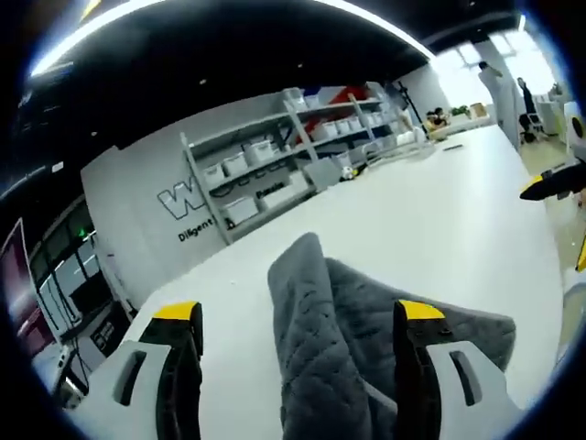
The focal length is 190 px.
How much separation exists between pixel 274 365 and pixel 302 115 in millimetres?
3154

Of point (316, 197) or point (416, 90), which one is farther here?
point (416, 90)

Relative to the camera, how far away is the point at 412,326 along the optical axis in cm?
7.0

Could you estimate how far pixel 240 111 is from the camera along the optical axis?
9.185 ft

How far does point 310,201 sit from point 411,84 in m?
5.723

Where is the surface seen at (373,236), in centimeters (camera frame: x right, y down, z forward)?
(15.3, 3.5, 36.7)

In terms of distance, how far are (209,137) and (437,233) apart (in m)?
2.405

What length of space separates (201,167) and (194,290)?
2.390 metres

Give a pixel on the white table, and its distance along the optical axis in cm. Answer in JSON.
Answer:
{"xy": [439, 229], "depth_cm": 25.9}

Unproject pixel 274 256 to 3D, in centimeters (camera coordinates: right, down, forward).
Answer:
(-6.3, 10.2, 53.1)

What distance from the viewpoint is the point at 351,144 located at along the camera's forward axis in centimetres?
366.3

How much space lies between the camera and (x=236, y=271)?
0.550 m

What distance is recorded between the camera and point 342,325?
0.178 metres

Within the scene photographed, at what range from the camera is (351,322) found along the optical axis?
0.178 metres

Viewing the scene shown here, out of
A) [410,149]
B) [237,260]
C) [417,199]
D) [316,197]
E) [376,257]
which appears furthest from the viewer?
[316,197]

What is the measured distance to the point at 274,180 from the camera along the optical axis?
302.5 cm

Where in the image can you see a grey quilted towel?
(320, 357)

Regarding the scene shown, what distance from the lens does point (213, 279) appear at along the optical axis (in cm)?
58.4

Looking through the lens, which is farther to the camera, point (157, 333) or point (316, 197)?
point (316, 197)
